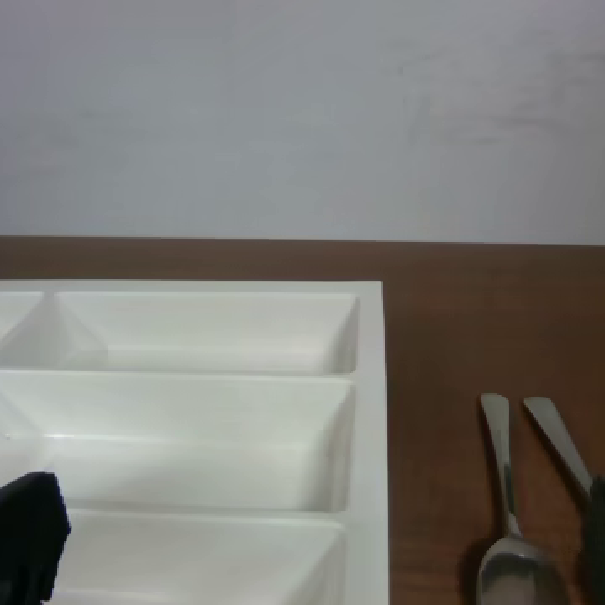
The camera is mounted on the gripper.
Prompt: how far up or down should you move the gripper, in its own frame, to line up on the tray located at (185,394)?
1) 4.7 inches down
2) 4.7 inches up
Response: 1) 4.7 inches down

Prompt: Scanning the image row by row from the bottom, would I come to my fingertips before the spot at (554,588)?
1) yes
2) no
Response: 2) no

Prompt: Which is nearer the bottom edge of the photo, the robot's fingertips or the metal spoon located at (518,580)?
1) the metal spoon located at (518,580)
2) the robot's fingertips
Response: 1) the metal spoon located at (518,580)

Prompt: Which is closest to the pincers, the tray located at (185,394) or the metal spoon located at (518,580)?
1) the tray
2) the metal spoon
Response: 2) the metal spoon

